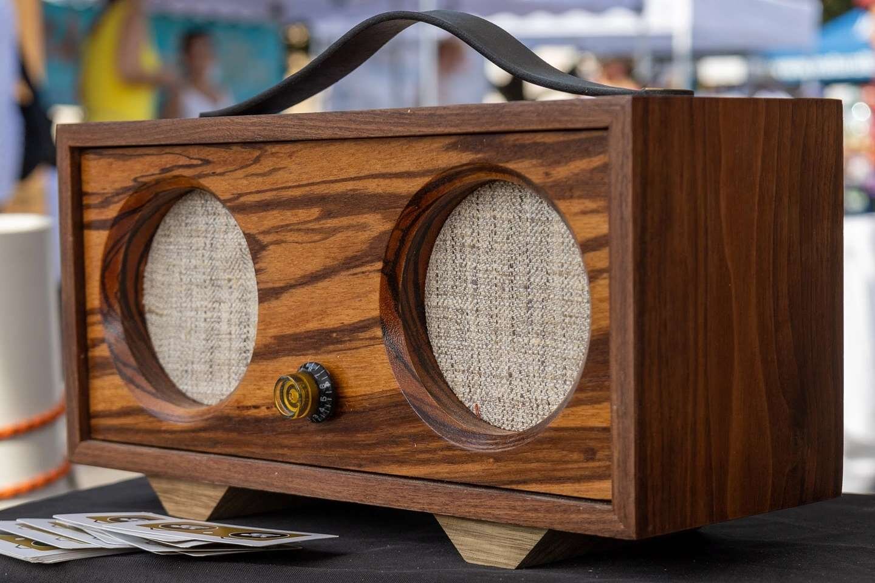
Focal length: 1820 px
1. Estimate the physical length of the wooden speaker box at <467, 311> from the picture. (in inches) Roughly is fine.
I make the wooden speaker box at <467, 311> about 16 inches.
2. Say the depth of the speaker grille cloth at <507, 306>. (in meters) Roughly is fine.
Roughly 0.91 meters from the viewpoint.
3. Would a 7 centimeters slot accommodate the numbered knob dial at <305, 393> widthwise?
Yes.
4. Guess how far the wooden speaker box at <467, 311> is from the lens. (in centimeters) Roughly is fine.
Depth: 93 centimeters.
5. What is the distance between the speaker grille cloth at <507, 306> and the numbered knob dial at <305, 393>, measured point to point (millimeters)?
Straight line: 120 millimeters.
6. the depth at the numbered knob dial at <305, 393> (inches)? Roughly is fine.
Close to 37 inches.
